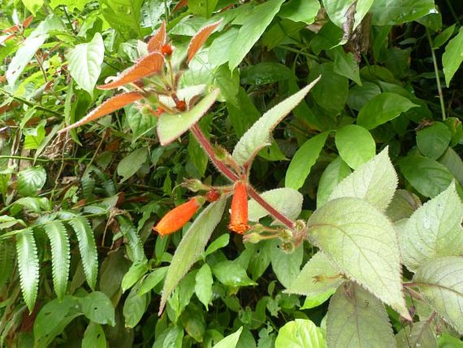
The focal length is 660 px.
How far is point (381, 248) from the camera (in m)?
0.301
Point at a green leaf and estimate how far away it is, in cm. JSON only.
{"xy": [361, 247], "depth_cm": 30.7}
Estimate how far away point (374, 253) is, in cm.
30.2
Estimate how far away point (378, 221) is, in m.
0.309
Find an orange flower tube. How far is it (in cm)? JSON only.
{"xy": [239, 209], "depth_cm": 34.2}
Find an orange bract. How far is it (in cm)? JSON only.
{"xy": [138, 70], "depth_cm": 31.7}
